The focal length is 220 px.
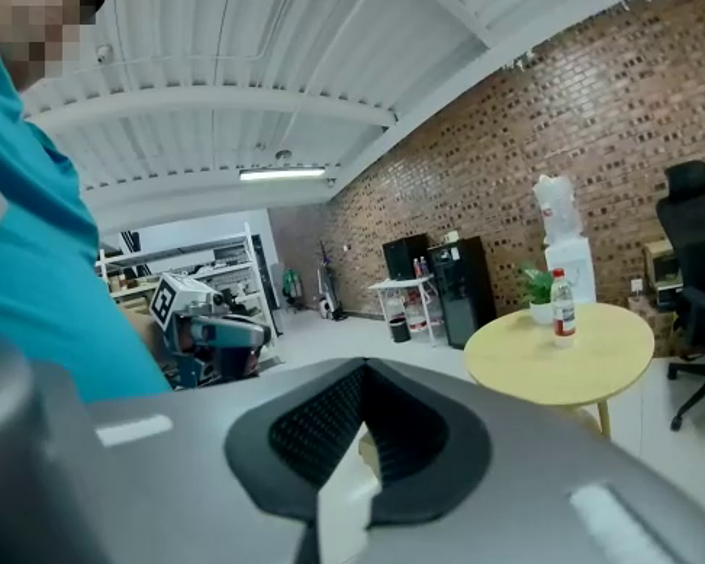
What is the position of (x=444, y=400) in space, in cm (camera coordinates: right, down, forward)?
(3.2, 4.4, 7.1)

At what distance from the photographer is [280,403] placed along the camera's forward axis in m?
0.069

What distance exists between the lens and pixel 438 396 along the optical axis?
0.074 metres

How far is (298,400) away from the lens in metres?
0.072

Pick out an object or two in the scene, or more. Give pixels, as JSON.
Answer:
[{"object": "bottle", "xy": [565, 308]}]

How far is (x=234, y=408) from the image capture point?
65 mm

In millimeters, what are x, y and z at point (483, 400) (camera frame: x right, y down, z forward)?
(46, 45, 68)

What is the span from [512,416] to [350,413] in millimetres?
67

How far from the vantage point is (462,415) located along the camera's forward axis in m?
0.064

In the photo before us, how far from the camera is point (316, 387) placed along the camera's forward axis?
81 mm

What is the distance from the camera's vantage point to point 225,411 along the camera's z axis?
0.064 m

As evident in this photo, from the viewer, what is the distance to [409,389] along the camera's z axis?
8.0 cm
